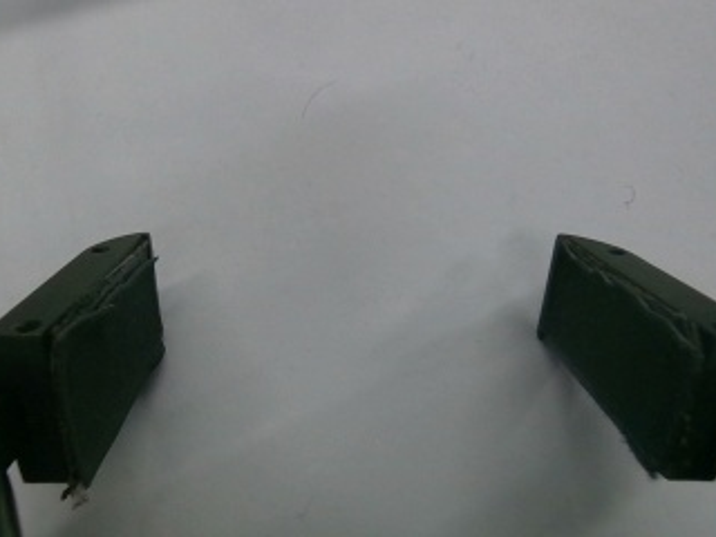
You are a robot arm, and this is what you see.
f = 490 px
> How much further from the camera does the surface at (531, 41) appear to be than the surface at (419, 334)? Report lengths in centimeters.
4.3 cm
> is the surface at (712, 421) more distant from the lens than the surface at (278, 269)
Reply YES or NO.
NO
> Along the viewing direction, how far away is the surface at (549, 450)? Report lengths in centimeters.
9.8 cm
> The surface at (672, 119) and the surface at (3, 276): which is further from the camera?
the surface at (672, 119)
